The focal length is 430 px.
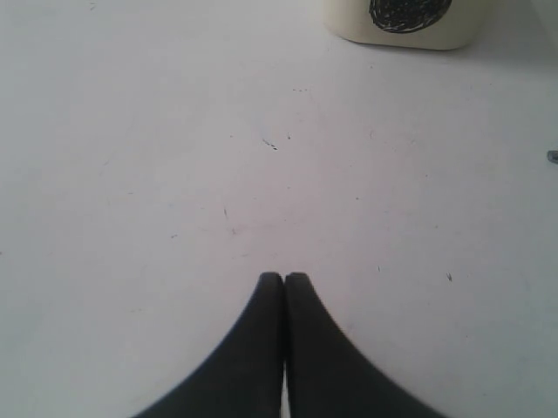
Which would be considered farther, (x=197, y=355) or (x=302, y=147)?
(x=302, y=147)

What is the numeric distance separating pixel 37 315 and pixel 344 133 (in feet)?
0.749

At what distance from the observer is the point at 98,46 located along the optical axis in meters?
0.383

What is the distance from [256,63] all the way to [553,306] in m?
0.283

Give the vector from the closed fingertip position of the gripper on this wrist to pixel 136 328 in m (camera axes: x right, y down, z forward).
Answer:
(-0.073, 0.038, 0.098)

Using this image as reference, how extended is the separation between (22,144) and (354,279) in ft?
0.785

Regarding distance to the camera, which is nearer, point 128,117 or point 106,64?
point 128,117

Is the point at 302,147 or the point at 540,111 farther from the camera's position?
the point at 540,111

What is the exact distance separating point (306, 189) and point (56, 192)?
0.521ft

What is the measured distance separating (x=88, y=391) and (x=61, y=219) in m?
0.104

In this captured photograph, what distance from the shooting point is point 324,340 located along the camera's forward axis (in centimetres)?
8.2

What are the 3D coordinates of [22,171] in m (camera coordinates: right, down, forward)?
(-0.166, -0.012, 0.281)

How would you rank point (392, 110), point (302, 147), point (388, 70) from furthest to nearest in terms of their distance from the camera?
1. point (388, 70)
2. point (392, 110)
3. point (302, 147)

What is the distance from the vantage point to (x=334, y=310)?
0.230 m

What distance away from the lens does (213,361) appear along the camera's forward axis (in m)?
0.075

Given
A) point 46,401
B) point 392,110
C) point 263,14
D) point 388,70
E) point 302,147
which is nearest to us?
point 46,401

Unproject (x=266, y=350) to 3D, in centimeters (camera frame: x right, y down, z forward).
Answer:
(-0.2, 2.9, 7.8)

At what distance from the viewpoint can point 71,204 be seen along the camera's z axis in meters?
0.266

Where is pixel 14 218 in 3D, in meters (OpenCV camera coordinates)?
(-0.156, 0.017, 0.257)

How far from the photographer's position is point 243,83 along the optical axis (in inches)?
14.16

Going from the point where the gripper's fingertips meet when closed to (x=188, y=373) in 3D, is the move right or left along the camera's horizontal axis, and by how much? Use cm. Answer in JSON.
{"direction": "left", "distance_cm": 4.4}

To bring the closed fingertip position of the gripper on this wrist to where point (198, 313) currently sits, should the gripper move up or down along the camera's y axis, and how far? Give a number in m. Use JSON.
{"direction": "down", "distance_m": 0.033}

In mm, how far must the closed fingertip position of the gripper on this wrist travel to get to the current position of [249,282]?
121

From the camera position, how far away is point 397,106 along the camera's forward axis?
13.80 inches

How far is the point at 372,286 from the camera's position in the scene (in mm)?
241

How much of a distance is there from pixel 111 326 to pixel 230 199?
10.1 centimetres

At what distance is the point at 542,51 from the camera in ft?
1.389
